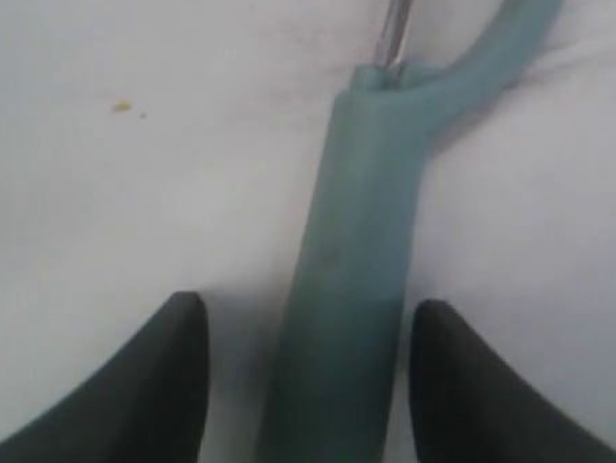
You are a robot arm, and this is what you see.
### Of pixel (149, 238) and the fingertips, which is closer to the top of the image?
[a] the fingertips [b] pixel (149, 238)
b

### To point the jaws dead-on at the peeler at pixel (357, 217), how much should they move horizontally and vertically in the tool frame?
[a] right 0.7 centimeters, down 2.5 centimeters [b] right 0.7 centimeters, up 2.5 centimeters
b

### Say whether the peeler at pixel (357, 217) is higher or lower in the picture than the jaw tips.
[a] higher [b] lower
a

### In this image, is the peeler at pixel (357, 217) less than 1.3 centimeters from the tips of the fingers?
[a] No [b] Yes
a

